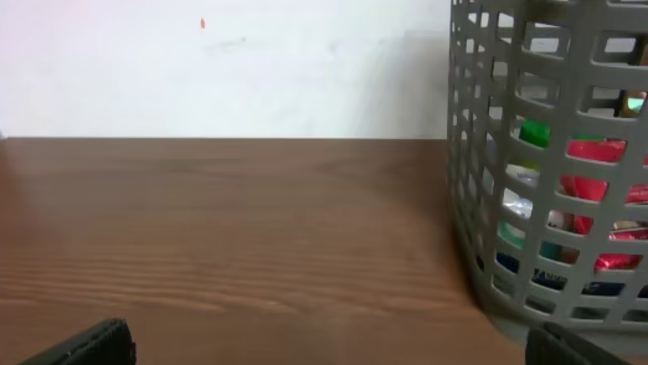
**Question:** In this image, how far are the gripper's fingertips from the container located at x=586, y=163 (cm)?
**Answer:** Approximately 16.8 cm.

